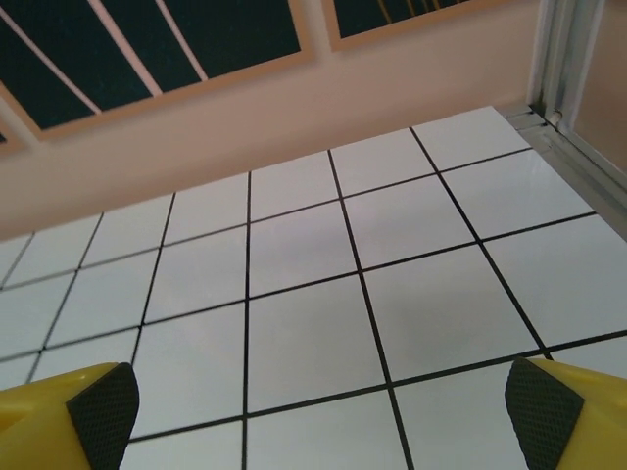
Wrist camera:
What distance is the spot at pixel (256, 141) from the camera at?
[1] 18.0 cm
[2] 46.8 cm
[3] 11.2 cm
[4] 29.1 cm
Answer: 2
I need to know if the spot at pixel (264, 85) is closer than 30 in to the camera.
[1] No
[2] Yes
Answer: 2
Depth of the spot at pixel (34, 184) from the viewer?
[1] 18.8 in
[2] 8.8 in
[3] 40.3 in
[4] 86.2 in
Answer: 1
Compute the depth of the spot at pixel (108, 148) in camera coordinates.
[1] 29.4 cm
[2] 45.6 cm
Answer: 2
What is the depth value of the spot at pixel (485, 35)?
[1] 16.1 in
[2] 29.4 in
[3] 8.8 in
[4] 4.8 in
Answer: 1
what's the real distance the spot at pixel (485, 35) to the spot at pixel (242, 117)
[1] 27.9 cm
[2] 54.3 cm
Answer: 1
